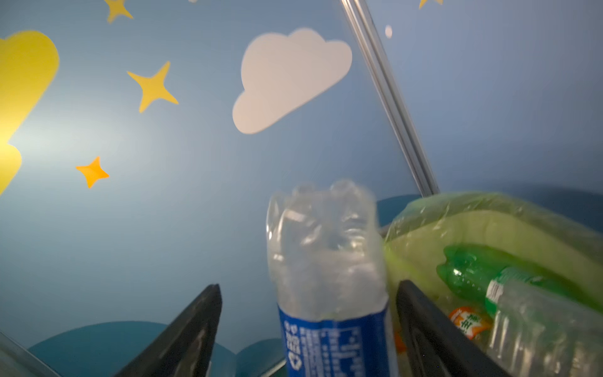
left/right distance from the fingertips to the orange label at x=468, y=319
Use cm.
18.4 cm right.

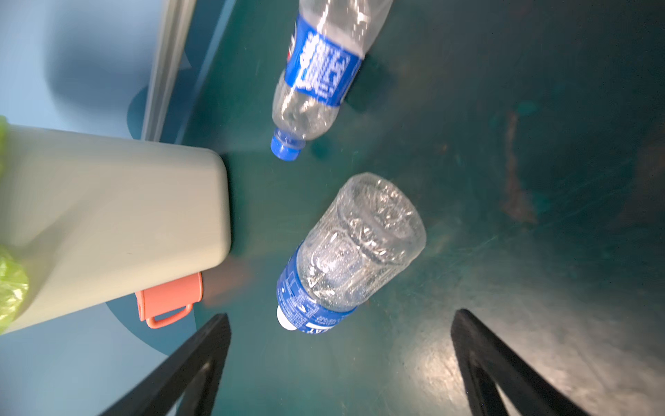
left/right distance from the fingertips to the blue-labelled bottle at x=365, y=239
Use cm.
1.9 cm right.

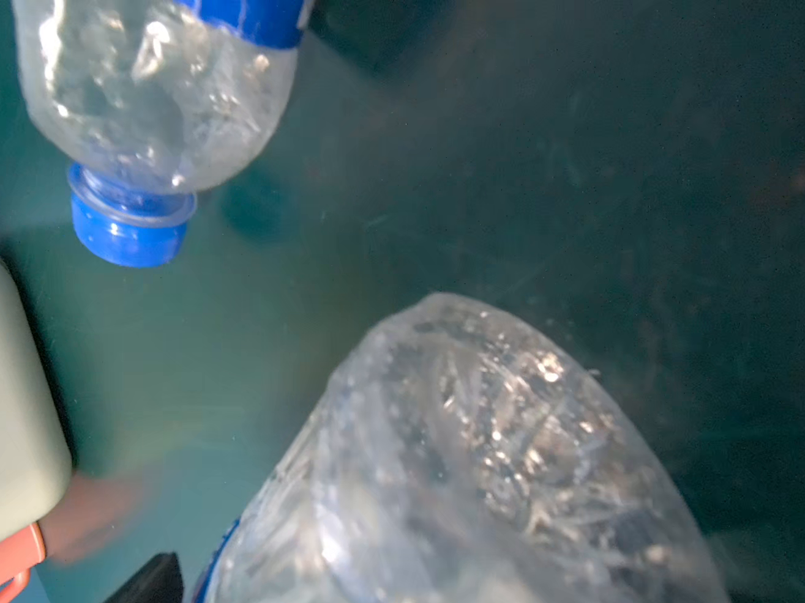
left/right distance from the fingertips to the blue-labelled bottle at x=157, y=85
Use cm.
4.0 cm left.

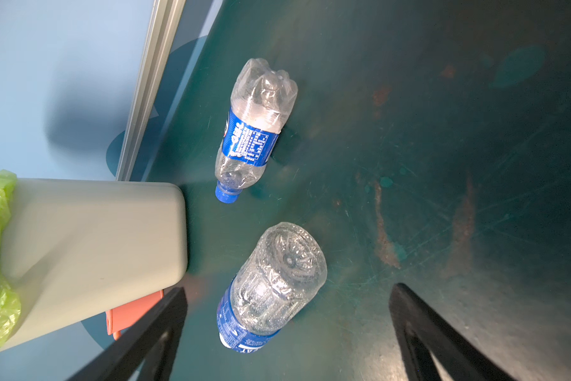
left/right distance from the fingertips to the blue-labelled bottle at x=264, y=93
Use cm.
1.3 cm left.

